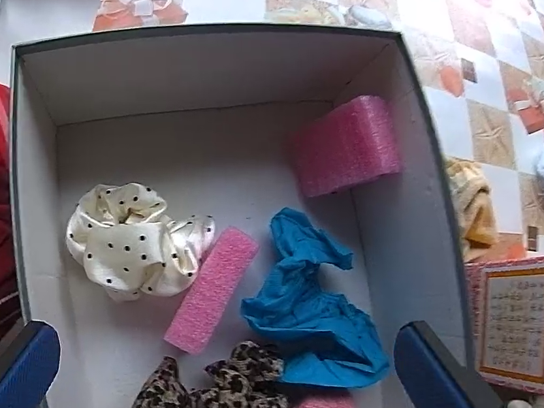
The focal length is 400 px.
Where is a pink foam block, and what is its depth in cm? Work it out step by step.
Location: (213, 288)
Edges: (179, 349), (242, 231)
Size in the image = √((242 − 179)² + (349 − 231)²) = 134 px
Actual size ≈ 7.0 cm
Distance = focal length × actual size / size in the image = 400 × 7.0 / 134 = 20.9 cm
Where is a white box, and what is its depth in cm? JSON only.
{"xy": [425, 183], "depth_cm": 19.8}
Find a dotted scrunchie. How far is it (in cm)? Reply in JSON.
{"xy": [132, 246], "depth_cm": 18.6}
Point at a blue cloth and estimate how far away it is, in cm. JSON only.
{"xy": [311, 314], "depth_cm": 23.8}
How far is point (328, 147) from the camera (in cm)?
23.8
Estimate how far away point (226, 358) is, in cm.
24.3
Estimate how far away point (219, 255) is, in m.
0.207
